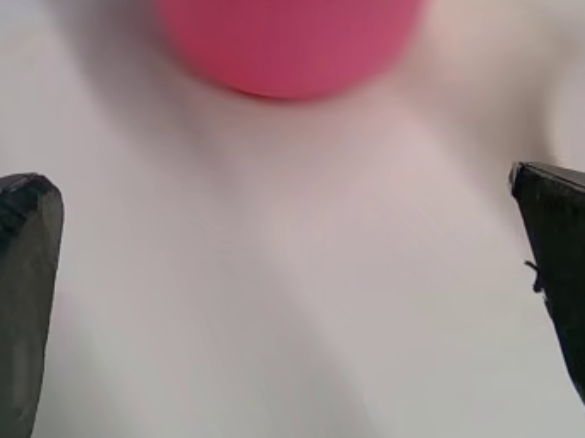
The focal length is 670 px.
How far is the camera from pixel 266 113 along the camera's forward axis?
0.722 ft

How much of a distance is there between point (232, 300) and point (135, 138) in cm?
6.5

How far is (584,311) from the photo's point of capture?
8.4cm

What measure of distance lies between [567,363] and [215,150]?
14.4 cm

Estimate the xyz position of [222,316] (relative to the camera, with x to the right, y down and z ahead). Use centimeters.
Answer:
(-2.0, 2.7, 19.1)

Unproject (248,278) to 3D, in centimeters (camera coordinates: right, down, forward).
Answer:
(-1.3, 1.7, 19.6)

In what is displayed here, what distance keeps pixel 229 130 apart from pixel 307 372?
0.267 feet

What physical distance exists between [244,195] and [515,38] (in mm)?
108

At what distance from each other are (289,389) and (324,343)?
0.015 metres

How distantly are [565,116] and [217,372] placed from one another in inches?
5.29

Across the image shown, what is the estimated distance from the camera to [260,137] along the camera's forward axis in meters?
0.217

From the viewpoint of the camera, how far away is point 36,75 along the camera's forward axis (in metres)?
0.228

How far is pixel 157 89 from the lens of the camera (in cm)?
22.5

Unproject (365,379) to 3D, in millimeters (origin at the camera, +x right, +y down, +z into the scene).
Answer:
(19, 41, 180)

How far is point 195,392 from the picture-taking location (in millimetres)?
182

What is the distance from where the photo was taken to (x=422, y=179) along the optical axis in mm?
208

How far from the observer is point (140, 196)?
20.8cm

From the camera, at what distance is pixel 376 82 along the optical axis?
0.224m
